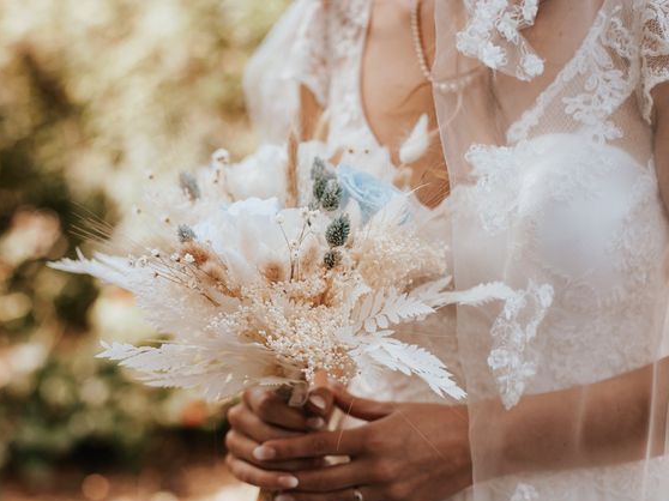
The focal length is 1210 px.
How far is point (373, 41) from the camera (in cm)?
132.1
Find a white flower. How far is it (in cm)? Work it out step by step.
Position in the image: (253, 236)
Edges: (199, 240), (324, 224)
Apparent size = sqrt((324 - 199)^2 + (240 - 224)^2) = 126 px
Physical size ≈ 10.2 cm
Depth = focal length * physical size / apparent size = 1210 * 10.2 / 126 = 98.0 cm
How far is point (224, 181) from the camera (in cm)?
111.5
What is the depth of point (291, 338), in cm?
96.4
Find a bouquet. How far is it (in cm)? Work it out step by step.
Position in the image: (283, 293)
Edges: (56, 267), (502, 285)
Apparent size = sqrt((502 - 56)^2 + (285 - 267)^2) = 446 px
Physical size ≈ 36.6 cm
Depth = focal length * physical size / apparent size = 1210 * 36.6 / 446 = 99.3 cm
